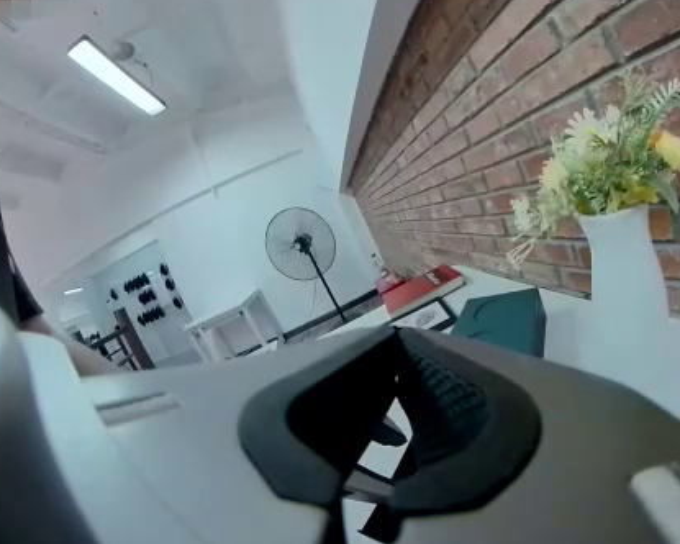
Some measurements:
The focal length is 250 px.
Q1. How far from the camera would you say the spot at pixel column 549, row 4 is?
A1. Around 4.6 in

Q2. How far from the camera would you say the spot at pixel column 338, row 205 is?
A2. Around 118.4 in

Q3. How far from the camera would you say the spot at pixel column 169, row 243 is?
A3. Around 123.3 in

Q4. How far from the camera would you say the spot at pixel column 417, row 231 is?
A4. Around 45.8 in

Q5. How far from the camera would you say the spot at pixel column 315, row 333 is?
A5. Around 131.9 in

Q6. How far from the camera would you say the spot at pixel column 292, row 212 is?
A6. Around 107.8 in

